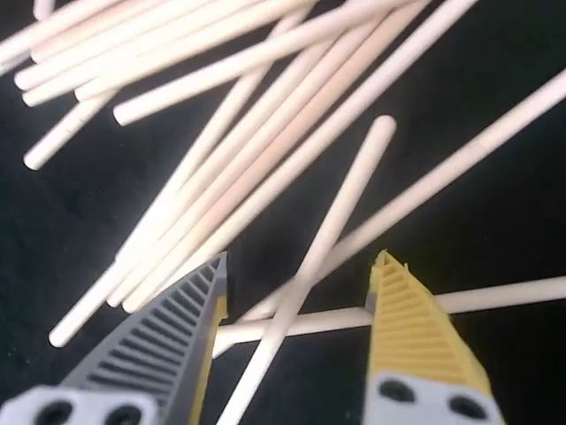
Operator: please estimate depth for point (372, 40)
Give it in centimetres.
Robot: 12.7
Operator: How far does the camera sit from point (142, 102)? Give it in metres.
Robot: 0.142
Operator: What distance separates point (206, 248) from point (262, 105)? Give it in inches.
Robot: 2.1
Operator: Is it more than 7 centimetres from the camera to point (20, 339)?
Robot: yes
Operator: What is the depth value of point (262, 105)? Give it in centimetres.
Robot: 13.4
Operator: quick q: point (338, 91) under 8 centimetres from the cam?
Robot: no
